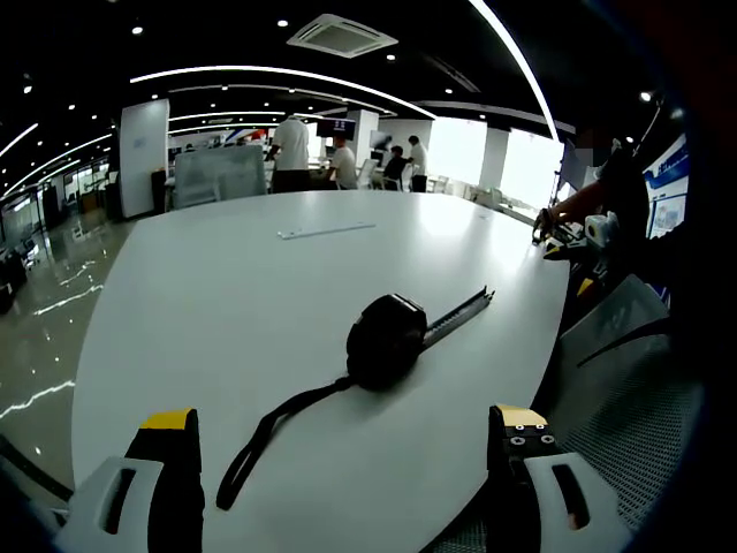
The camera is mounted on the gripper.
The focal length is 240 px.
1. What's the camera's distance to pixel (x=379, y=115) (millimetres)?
roughly 5681 mm
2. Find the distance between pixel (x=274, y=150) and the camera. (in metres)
roughly 2.578 m
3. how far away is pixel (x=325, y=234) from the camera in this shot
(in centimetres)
roughly 61.7 cm
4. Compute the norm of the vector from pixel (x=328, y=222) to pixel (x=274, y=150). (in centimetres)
roughly 261.4 cm
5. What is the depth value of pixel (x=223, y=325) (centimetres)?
roughly 28.9 cm
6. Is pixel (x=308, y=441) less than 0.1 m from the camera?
nope
